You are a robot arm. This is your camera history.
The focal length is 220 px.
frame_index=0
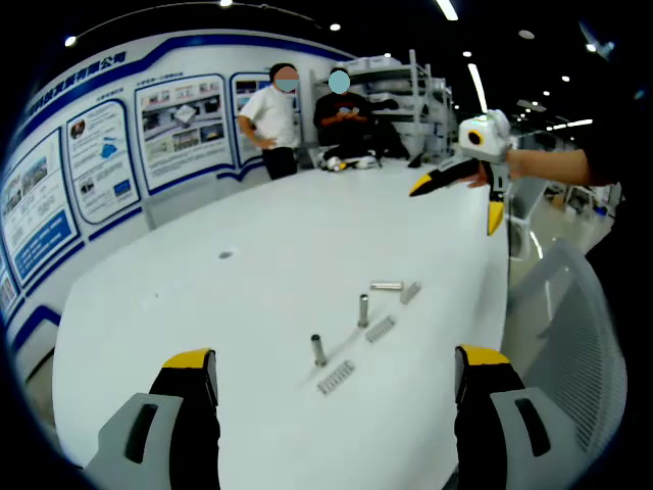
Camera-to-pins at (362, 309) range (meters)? 0.286 metres
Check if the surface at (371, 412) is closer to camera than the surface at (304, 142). yep
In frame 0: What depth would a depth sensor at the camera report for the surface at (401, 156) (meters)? 2.101 metres
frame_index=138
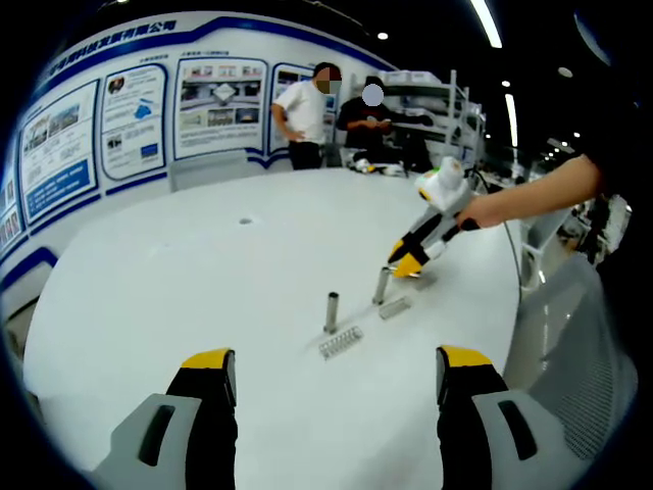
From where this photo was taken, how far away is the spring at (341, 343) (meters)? 0.235 metres
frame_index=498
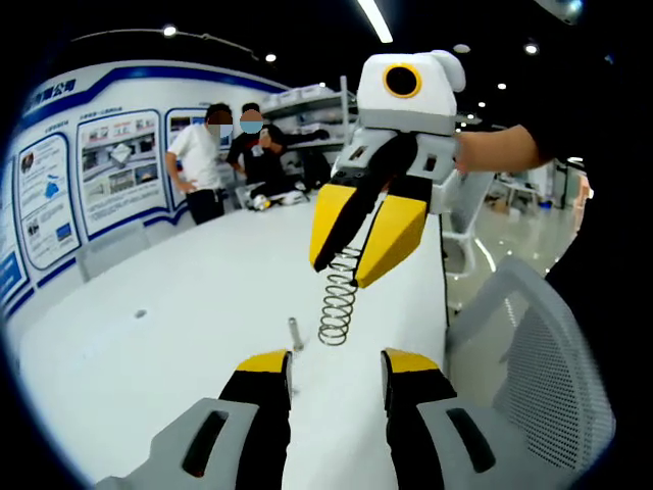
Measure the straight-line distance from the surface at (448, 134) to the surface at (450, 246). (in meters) 1.186 metres
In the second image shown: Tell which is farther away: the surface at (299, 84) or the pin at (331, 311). the surface at (299, 84)
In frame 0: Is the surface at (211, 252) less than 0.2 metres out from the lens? nope
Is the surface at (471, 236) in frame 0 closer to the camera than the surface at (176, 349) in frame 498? nope
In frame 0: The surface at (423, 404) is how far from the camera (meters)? 0.190 metres
